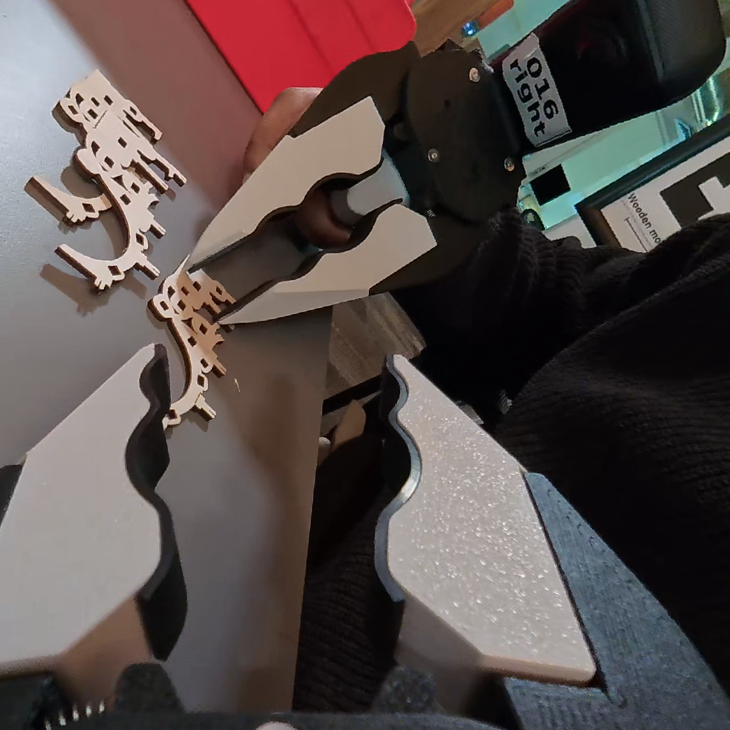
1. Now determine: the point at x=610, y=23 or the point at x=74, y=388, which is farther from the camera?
The point at x=610, y=23.
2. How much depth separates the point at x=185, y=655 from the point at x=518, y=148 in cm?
Around 13.1 centimeters.
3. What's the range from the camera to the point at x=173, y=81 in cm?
Around 25.7 centimeters.
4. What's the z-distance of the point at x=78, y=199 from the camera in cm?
Around 15.9 centimeters.
